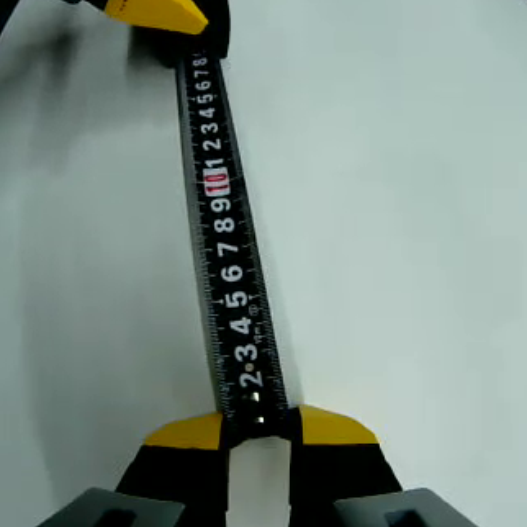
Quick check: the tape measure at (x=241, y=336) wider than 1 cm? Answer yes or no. yes
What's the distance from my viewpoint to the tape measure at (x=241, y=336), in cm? 11.4 cm
